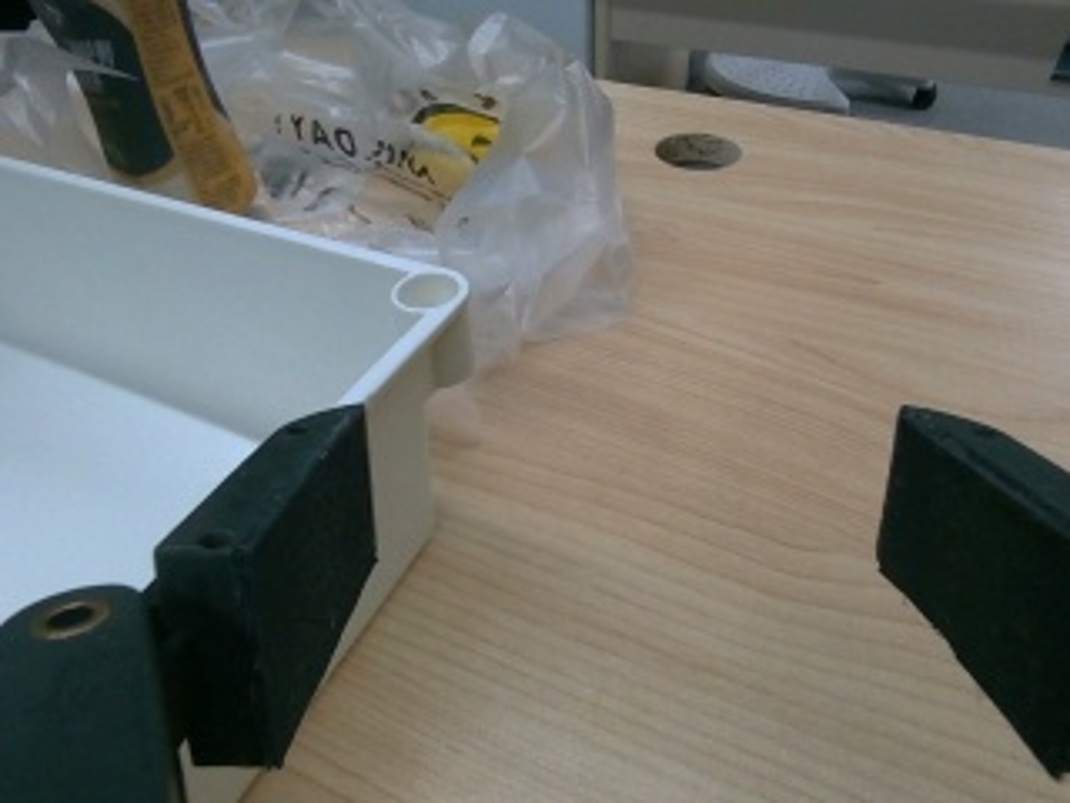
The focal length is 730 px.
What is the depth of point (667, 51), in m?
1.755
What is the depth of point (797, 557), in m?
0.219
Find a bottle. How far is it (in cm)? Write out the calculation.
Pixel: (172, 152)
Edge pixels: (95, 126), (206, 72)
Span in the image = sqrt((206 - 95)^2 + (126 - 72)^2) = 123 px
True span: about 5.2 cm
Distance from the camera = focal length * true span / span in the image = 730 * 5.2 / 123 = 30.9 cm
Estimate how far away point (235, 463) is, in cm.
24.7
